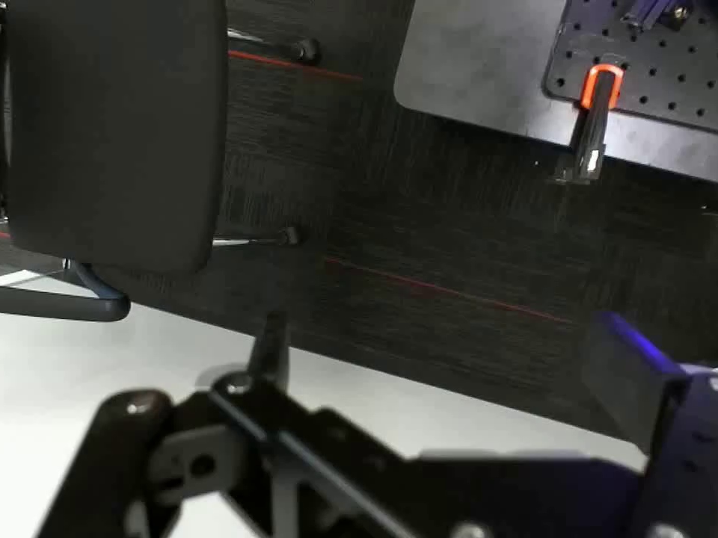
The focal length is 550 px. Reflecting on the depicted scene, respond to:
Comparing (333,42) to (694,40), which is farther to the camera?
(333,42)

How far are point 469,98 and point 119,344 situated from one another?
0.954m

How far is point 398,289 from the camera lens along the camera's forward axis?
1.400 metres

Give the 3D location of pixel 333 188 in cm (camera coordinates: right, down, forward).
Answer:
(-6.6, -20.3, 138.1)

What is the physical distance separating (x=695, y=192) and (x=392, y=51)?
0.756 m

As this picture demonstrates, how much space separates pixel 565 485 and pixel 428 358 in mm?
1346

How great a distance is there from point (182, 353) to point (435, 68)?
0.908m

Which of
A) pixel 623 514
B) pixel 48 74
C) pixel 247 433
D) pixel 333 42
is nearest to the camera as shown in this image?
pixel 623 514

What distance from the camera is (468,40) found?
21.95 inches

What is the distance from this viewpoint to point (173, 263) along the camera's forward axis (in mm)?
935

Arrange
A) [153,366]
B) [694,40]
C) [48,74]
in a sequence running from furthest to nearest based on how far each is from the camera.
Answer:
[153,366]
[48,74]
[694,40]

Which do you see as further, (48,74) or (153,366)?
(153,366)

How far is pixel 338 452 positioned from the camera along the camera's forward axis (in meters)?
0.088

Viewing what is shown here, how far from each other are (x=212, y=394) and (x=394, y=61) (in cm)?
131.1

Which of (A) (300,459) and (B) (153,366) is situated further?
(B) (153,366)

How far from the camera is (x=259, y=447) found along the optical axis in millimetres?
98

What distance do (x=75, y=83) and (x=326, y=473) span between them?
3.235 ft

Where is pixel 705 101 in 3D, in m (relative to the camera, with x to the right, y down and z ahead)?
(0.323, -0.157, 0.532)

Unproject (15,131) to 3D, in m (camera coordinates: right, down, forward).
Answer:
(-0.590, -0.236, 0.914)

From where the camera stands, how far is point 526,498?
8.8cm

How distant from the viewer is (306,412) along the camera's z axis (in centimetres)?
9.8

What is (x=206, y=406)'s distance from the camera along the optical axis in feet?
0.369

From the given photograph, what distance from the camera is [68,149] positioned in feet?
2.989
